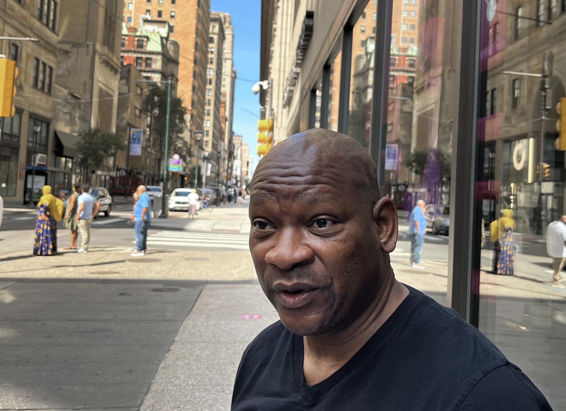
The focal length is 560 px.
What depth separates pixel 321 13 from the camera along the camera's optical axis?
11734 mm

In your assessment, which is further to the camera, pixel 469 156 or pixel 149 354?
pixel 149 354

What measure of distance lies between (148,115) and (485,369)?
7643 centimetres

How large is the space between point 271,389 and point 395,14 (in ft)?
16.8

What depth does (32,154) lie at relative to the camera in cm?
3979

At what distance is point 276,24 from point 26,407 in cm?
3288

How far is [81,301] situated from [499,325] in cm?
651

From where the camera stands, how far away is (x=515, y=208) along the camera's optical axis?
278 cm

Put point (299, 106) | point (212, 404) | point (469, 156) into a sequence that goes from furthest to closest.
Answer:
point (299, 106), point (212, 404), point (469, 156)

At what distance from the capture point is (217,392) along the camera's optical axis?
456 centimetres

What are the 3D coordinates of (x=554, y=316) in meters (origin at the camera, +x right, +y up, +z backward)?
(1.13, -0.46, -2.38)

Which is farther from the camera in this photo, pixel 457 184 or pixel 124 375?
pixel 124 375

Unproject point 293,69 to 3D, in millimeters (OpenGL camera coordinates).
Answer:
(349, 4527, -18525)

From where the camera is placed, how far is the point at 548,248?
2.40m

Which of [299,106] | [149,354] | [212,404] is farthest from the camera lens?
[299,106]

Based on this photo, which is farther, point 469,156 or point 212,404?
point 212,404

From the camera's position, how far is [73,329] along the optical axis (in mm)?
6421

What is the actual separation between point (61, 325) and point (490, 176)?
5.34 metres

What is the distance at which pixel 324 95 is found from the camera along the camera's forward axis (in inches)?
450

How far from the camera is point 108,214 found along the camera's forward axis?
94.7 ft

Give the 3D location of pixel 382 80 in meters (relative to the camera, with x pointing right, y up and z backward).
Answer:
(1.09, 1.36, -6.08)

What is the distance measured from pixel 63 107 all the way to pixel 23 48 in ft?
46.5

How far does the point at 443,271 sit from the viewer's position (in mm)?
3840
